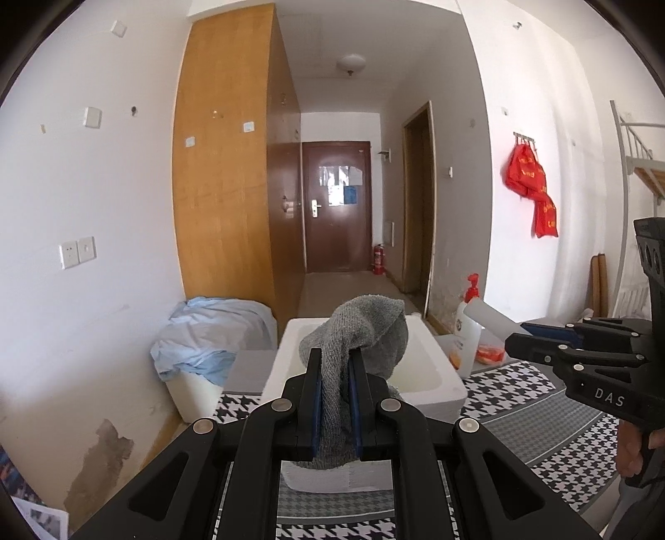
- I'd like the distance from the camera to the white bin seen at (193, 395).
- 1.028 m
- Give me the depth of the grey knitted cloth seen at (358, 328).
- 0.115 m
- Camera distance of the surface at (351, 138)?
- 3.357 m
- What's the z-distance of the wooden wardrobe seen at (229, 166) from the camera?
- 1.182 m
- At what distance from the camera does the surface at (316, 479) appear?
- 0.219 m
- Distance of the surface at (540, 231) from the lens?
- 1.204 m
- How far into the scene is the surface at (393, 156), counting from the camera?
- 2.913 m
